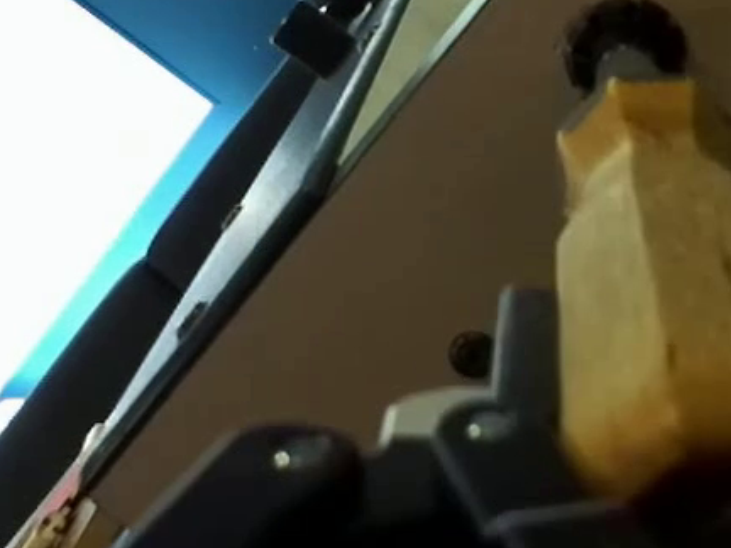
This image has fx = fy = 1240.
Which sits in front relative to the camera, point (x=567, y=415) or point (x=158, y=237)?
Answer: Point (x=567, y=415)
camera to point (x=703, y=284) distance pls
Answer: 13 cm
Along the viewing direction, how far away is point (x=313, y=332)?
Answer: 33 cm
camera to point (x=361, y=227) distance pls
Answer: 32 cm
